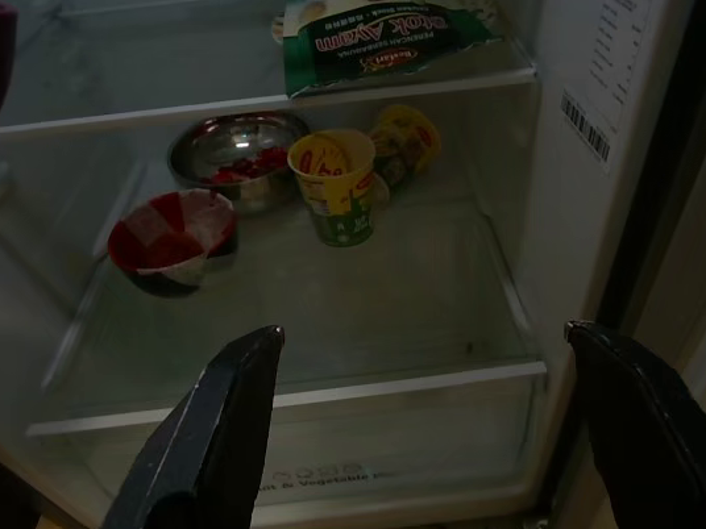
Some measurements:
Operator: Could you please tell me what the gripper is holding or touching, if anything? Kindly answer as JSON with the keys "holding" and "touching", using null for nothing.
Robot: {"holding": null, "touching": null}
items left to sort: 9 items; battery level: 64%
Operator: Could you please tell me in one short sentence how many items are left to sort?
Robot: There are 9 items left to sort.
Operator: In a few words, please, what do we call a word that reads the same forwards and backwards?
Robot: A palindrome
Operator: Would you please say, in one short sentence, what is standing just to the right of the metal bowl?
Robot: An upright paper cup is just to the right of the metal bowl.
Operator: Tell me the distance from the viewpoint to the steel bowl seen at column 236, row 155. Spell it out.
Robot: six hundred forty-six millimetres
Operator: the depth at the red-and-white bowl seen at column 171, row 238? Spell it out.
Robot: five hundred sixty-five millimetres
Operator: Estimate the distance from the camera to the spot at column 362, row 480. Spell it out.
Robot: five hundred fifty-nine millimetres
Operator: Camera-to-spot at column 185, row 238 range? Spell it out.
Robot: five hundred sixty-eight millimetres
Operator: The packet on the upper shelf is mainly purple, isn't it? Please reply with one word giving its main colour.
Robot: Green
